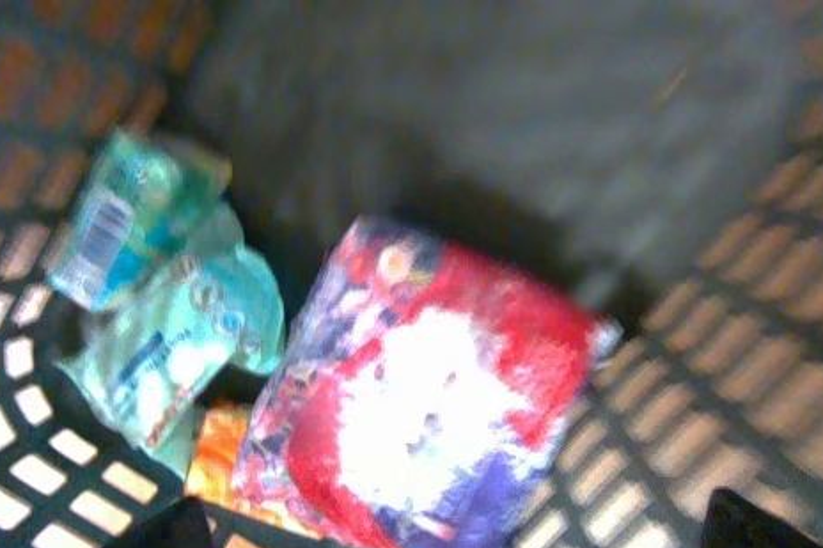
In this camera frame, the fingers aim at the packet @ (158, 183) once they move up.
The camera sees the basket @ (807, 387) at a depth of 17.0 cm.
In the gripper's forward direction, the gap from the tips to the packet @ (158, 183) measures 16.1 cm.
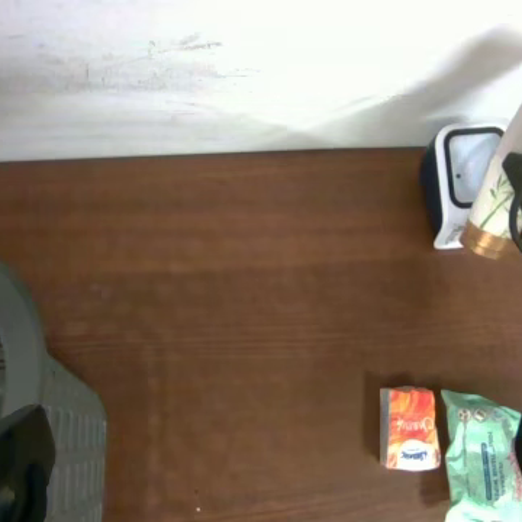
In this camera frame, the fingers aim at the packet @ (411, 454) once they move down.
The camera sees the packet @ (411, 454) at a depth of 45.6 cm.
